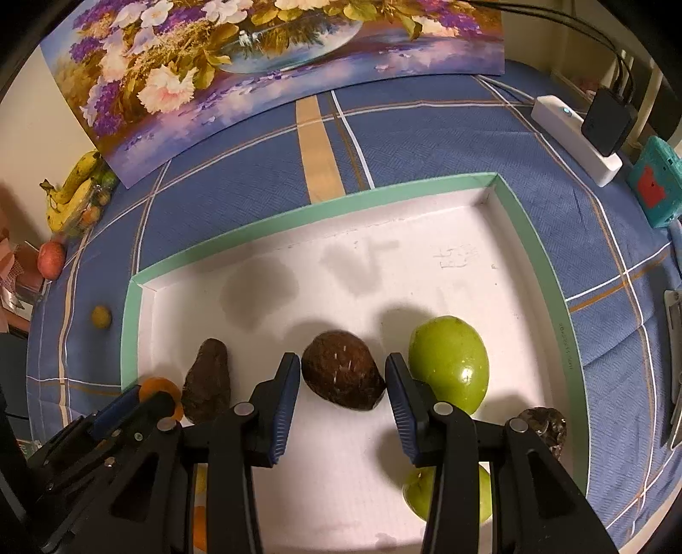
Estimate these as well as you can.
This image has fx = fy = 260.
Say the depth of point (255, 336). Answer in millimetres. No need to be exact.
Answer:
159
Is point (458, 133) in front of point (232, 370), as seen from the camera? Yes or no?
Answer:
no
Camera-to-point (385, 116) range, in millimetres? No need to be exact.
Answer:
203
